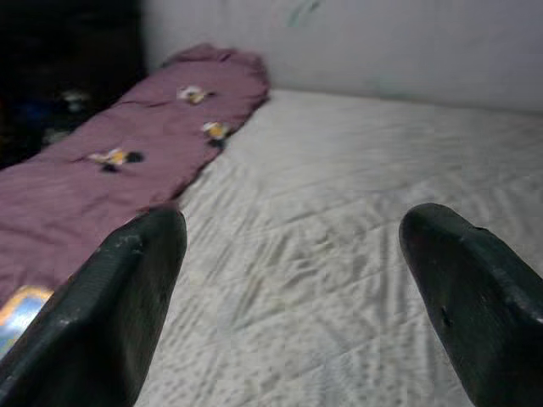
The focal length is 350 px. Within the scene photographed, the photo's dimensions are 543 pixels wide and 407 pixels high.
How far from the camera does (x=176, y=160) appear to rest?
87.1cm

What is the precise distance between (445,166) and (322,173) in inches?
12.90

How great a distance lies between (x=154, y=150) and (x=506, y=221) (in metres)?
0.840

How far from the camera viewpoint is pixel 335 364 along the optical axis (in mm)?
462

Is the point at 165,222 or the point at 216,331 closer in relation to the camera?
the point at 165,222

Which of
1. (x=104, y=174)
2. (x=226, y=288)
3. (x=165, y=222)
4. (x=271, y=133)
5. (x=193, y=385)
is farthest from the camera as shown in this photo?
(x=271, y=133)

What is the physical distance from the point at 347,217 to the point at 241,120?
1.758 feet

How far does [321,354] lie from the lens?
0.473 meters

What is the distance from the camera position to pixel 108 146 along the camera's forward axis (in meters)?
0.925

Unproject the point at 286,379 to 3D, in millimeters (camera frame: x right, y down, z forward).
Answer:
(17, 227, 444)

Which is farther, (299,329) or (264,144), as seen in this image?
(264,144)

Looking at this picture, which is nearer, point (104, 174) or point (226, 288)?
point (226, 288)

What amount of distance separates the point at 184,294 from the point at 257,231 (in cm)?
19.1

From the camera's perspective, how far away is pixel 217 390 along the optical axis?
1.422 ft

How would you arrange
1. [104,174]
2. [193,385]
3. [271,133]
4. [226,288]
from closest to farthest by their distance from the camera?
[193,385]
[226,288]
[104,174]
[271,133]

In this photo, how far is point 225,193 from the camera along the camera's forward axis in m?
0.789

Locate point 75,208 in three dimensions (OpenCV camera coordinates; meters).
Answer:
(-0.410, 0.009, 0.714)

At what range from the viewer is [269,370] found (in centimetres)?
45.4

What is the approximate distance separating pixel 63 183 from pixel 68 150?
16.6cm

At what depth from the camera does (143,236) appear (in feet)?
0.243

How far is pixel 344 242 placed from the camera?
0.657 m

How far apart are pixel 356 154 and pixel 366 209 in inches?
9.71

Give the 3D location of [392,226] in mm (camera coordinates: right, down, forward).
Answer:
(240, 47, 696)
